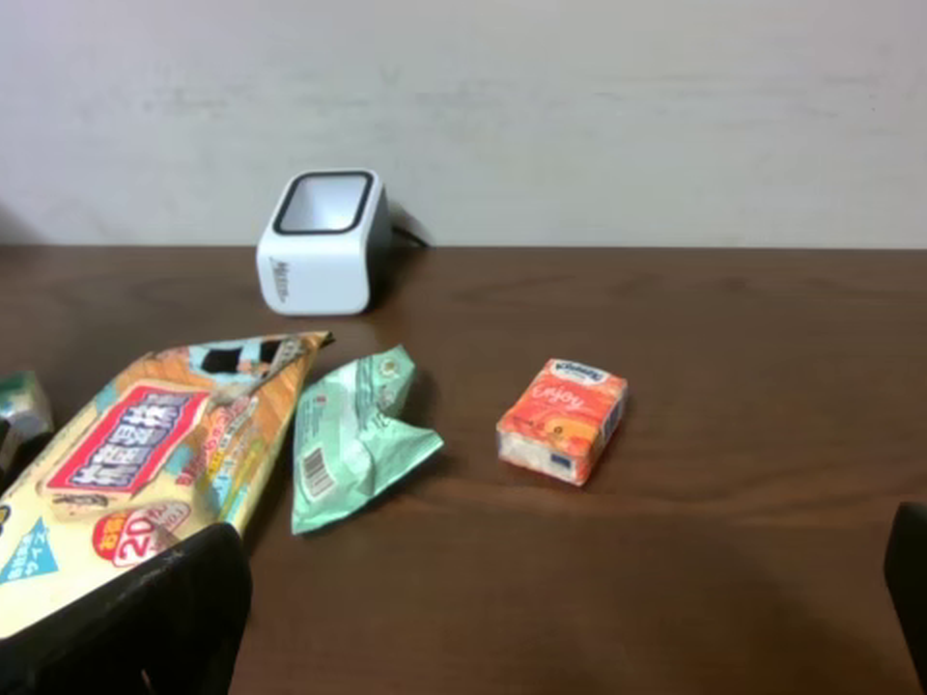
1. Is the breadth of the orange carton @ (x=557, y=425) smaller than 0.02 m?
Nope
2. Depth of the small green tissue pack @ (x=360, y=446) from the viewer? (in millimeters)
310 mm
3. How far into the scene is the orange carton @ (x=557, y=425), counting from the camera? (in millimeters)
331 mm
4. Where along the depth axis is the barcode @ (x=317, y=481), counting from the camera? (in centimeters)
30.9 cm
